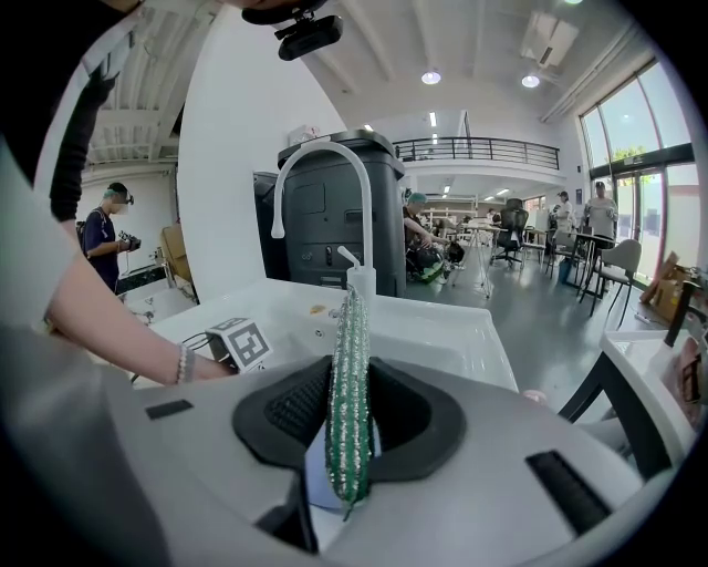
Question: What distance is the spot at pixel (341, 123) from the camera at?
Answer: 252.1 cm

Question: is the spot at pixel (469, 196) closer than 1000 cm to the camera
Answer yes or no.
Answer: yes

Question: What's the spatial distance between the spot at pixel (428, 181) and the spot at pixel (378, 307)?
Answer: 617.5 cm

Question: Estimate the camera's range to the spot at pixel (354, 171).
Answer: 57.8 cm

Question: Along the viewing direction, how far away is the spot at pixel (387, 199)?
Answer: 61.3 cm

